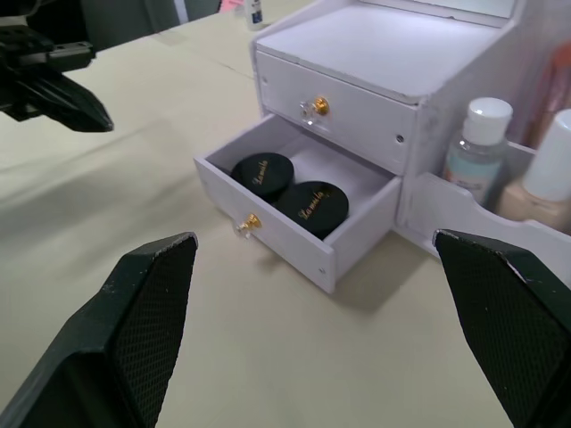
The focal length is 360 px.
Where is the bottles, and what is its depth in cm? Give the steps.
Pixel: (476, 141)
Opposite edges: (462, 186), (501, 100)
Apparent span = √((501 − 462)² + (186 − 100)²) = 94 px
Actual span ≈ 5.6 cm
Depth = focal length × actual span / apparent span = 360 × 5.6 / 94 = 21.4 cm
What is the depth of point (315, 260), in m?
0.232
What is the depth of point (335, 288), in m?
0.260
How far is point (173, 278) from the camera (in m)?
0.082
